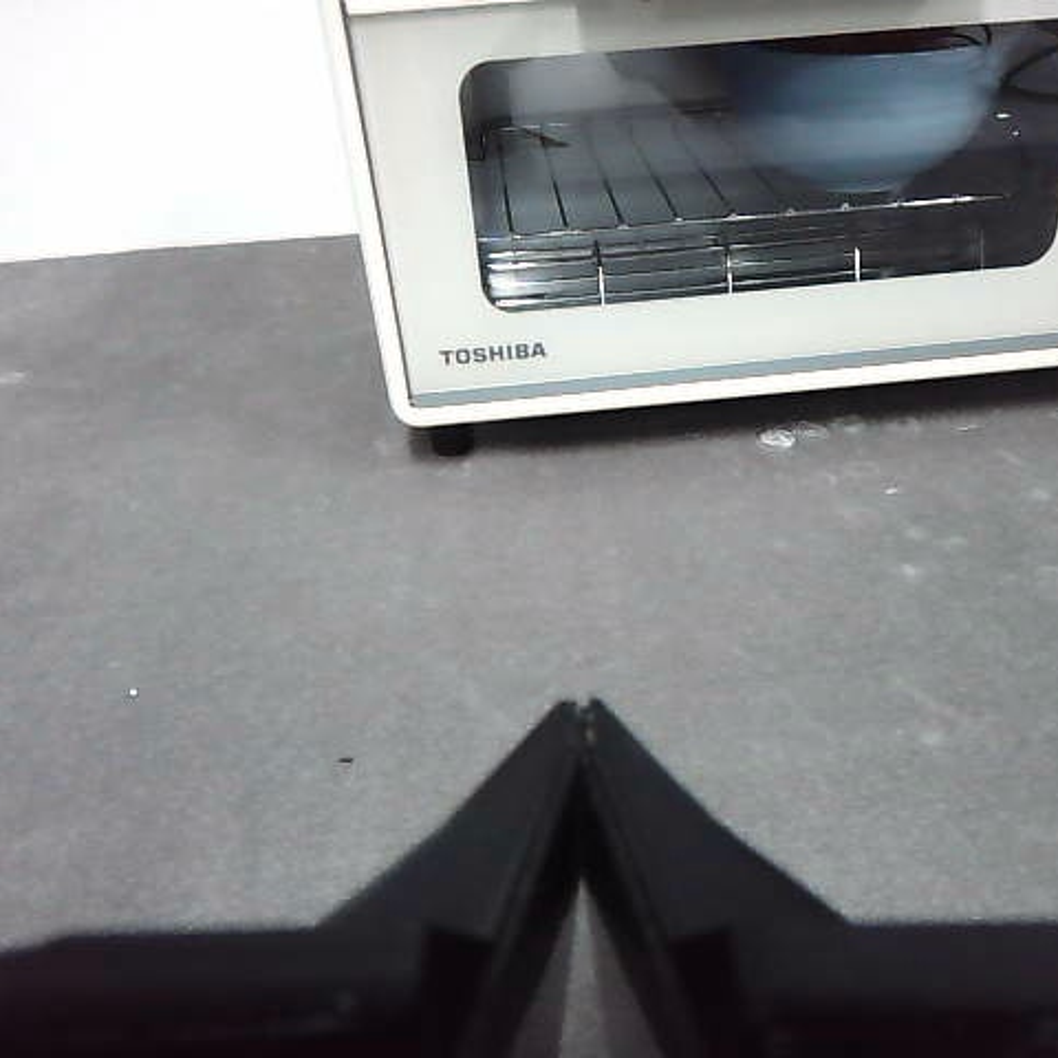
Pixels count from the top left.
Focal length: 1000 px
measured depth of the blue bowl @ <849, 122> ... 14.1 inches.
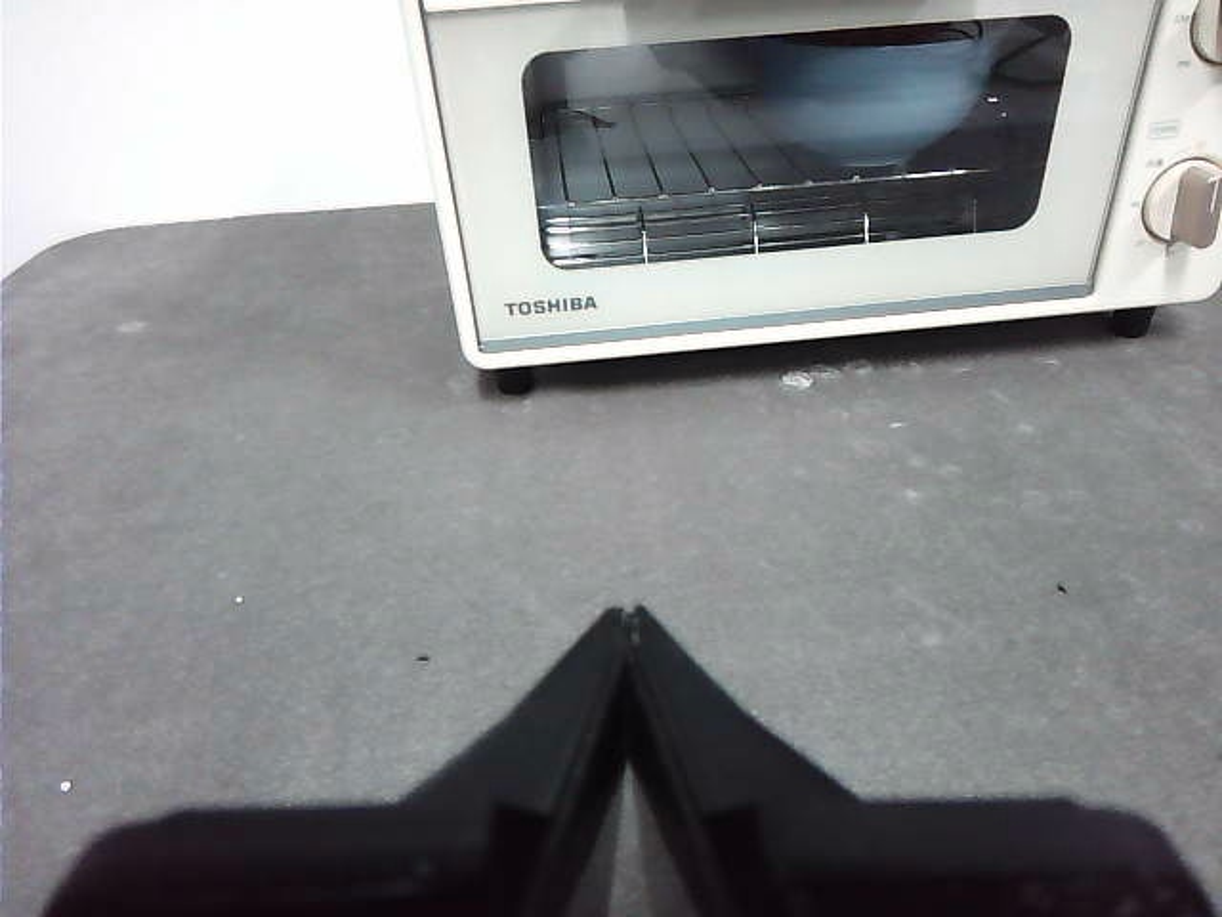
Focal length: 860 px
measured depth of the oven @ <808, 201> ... 14.9 inches.
